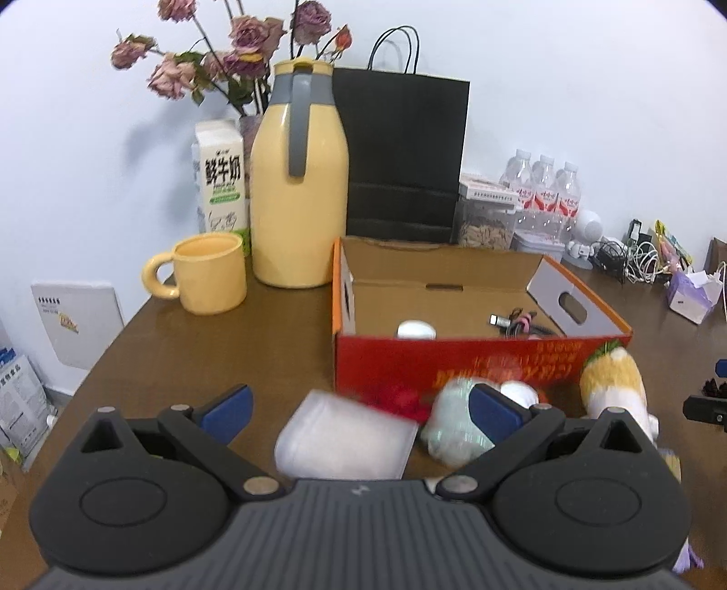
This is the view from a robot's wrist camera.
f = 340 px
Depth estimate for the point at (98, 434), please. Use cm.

6.8 centimetres

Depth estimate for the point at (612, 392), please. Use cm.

21.0 centimetres

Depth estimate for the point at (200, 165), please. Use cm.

44.0 centimetres

